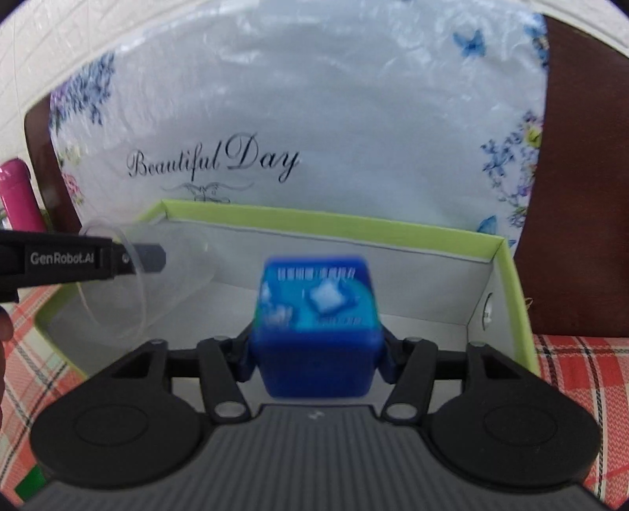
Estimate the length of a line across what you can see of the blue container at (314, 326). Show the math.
True size ≈ 4.7 cm
Edges: (252, 329), (382, 327)
Apparent size = √((382 − 252)² + (329 − 327)²) = 130 px
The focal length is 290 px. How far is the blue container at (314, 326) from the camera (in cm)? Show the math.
Depth = focal length × true size / apparent size = 290 × 4.7 / 130 = 10.5 cm
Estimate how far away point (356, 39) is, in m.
0.13
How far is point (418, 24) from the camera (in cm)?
11.4
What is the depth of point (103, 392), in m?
0.05
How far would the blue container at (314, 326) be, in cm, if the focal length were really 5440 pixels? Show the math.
Depth = focal length × true size / apparent size = 5440 × 4.7 / 130 = 196.7 cm
